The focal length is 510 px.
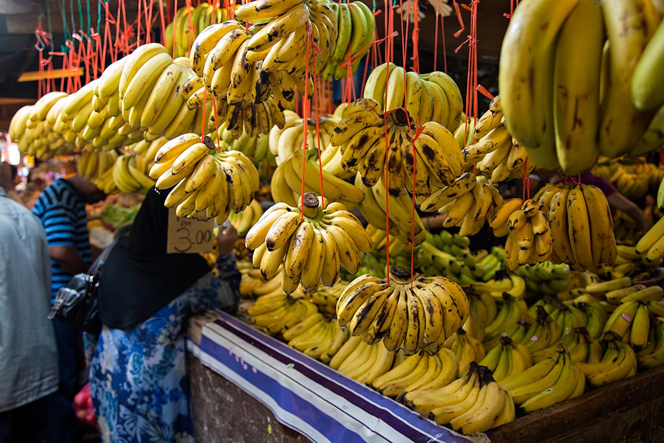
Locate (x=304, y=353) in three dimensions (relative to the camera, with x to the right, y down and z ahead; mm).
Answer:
(-120, 572, 2223)

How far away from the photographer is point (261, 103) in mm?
1586

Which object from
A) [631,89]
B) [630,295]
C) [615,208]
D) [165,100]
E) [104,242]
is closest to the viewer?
[631,89]

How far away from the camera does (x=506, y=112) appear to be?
0.78m

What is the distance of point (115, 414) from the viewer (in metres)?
2.70

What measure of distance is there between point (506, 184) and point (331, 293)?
3.28 metres

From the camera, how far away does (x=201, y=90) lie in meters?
1.57

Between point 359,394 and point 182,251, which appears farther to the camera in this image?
point 182,251

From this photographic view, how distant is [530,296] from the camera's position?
291 cm

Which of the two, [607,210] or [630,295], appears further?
[630,295]

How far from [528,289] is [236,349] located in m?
1.65

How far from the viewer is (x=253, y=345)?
229cm

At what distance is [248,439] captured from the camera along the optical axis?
2.30m

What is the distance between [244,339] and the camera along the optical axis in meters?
2.37

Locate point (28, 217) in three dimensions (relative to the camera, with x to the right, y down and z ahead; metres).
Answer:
(-1.65, -0.02, 2.77)

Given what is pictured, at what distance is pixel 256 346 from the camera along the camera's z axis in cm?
229

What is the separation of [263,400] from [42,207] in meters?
2.34

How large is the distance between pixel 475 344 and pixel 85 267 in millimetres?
2765

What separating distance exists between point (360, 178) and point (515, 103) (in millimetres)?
833

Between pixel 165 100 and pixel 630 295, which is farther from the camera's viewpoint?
pixel 630 295

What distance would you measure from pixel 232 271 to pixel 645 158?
5.15m

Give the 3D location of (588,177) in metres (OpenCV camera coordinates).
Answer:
(1.88, -0.32, 3.73)

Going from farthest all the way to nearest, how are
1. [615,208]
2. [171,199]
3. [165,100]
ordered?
[615,208], [165,100], [171,199]
